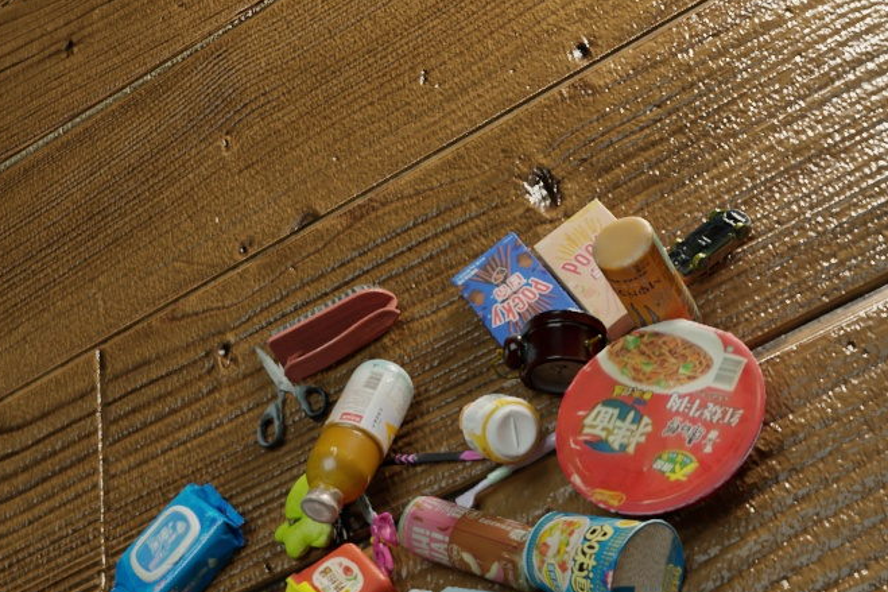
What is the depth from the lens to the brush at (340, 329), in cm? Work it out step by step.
Edges: (277, 362), (397, 299)
Actual size across the line of sight ≈ 14.8 cm
Size in the image = √((397 - 277)² + (362 - 299)²) = 136 px
Focal length ≈ 1240 px
Depth = focal length × actual size / size in the image = 1240 × 14.8 / 136 = 134.9 cm
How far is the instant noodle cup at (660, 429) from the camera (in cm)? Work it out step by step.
Edges: (557, 417), (763, 417)
Actual size across the line of sight ≈ 18.2 cm
Size in the image = 763 - 557 = 206 px
Depth = focal length × actual size / size in the image = 1240 × 18.2 / 206 = 109.6 cm
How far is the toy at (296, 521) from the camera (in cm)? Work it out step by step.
Edges: (294, 483), (327, 545)
Actual size across the line of sight ≈ 7.2 cm
Size in the image = √((327 - 294)² + (545 - 483)²) = 70 px
Depth = focal length × actual size / size in the image = 1240 × 7.2 / 70 = 127.5 cm
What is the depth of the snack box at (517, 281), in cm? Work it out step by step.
Edges: (510, 232), (571, 310)
Actual size across the line of sight ≈ 10.2 cm
Size in the image = √((571 - 510)² + (310 - 232)²) = 99 px
Depth = focal length × actual size / size in the image = 1240 × 10.2 / 99 = 127.8 cm
